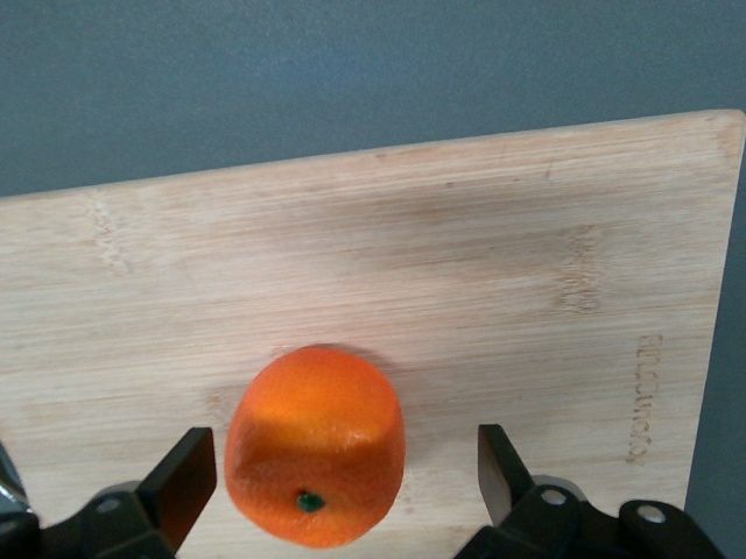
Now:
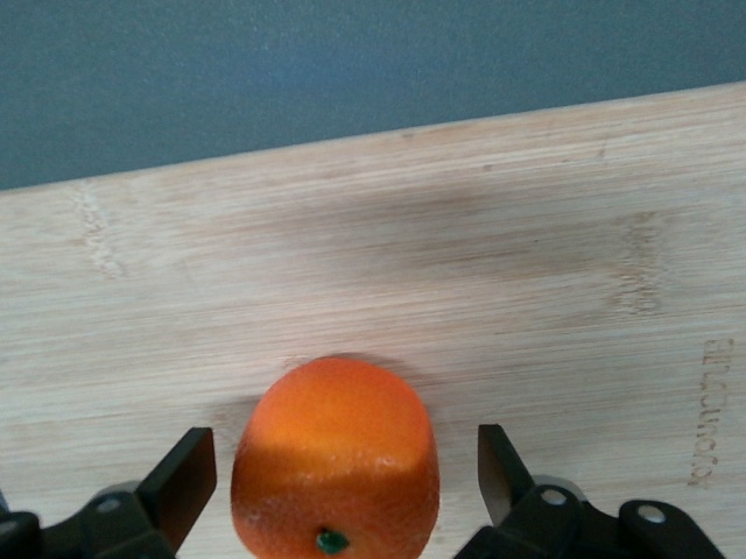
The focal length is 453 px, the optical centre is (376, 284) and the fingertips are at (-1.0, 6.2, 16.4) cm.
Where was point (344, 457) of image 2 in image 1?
[321, 430]
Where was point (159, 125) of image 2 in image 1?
[162, 139]
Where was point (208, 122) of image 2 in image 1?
[206, 138]
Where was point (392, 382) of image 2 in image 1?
[366, 369]
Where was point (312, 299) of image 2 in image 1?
[297, 296]
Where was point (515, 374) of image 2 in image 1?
[475, 363]
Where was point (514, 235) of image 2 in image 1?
[473, 243]
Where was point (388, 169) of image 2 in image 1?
[364, 184]
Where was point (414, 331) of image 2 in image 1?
[386, 325]
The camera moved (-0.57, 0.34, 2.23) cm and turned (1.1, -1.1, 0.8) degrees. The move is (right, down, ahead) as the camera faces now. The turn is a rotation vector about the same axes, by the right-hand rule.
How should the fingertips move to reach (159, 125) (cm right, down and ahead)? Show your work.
Match in image 1: (162, 139)
Lens distortion: small
Corrected for the turn = (162, 139) rotated by (-1.1, 1.1, -0.8) degrees = (172, 153)
Shift in y = 153 − 125 = 28 px
Pixels from centre = 153 − 284 = -131 px
Depth = (focal length × move down − pixels from centre × move ahead) ÷ shift = (453 × 0.34 − (-131) × 2.23) ÷ 28 = (154.02 − (-292.13)) ÷ 28 = 446.15 ÷ 28 = 15.9 cm
Right of the camera = (x − centre x) × depth ÷ focal length = (159 − 376) × 15.9 ÷ 453 = -7.6 cm
Down from the camera = (y − centre y) × depth ÷ focal length = (125 − 284) × 15.9 ÷ 453 = -5.6 cm
From the fingertips = (right, down, depth) − fingertips = (-7.6, -5.6, 15.9) − (-1.0, 6.2, 16.4) = (-6.6, -11.8, -0.5) cm
Between the fingers? no
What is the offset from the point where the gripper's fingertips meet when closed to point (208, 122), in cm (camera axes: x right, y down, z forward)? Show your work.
Match in image 1: (206, 138)
Lens distortion: small
Corrected for the turn = (206, 138) rotated by (-1.1, 1.1, -0.8) degrees = (215, 151)
Shift in y = 151 − 122 = 29 px
Pixels from centre = 151 − 284 = -133 px
Depth = (focal length × move down − pixels from centre × move ahead) ÷ shift = (453 × 0.34 − (-133) × 2.23) ÷ 29 = (154.02 − (-296.59)) ÷ 29 = 450.61 ÷ 29 = 15.5 cm
Right of the camera = (x − centre x) × depth ÷ focal length = (208 − 376) × 15.5 ÷ 453 = -5.7 cm
Down from the camera = (y − centre y) × depth ÷ focal length = (122 − 284) × 15.5 ÷ 453 = -5.5 cm
From the fingertips = (right, down, depth) − fingertips = (-5.7, -5.5, 15.5) − (-1.0, 6.2, 16.4) = (-4.7, -11.7, -0.9) cm
Between the fingers? no
